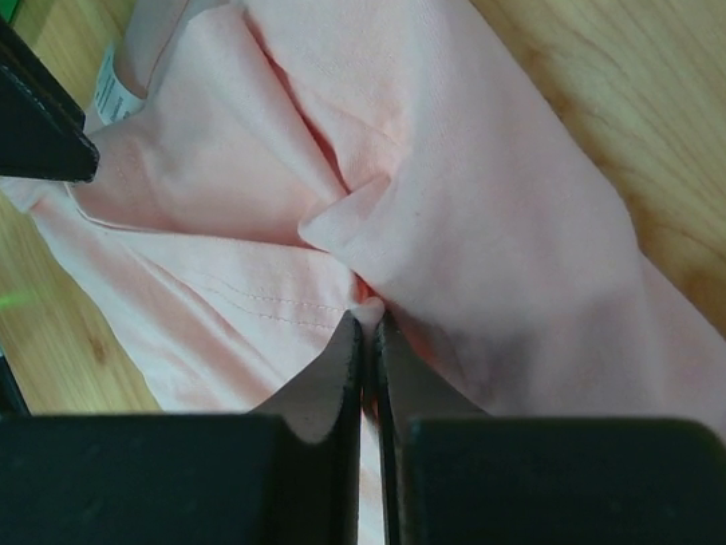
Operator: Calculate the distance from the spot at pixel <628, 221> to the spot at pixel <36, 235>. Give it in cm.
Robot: It comes to 31.2 centimeters.
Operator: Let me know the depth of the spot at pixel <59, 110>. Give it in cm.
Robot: 16.4 centimeters.
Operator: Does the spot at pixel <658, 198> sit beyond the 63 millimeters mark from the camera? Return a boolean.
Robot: True
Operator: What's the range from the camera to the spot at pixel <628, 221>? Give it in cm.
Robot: Roughly 11.2 centimeters.
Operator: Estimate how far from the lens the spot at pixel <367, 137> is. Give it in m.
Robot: The depth is 0.136 meters.
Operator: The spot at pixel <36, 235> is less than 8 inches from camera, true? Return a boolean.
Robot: False
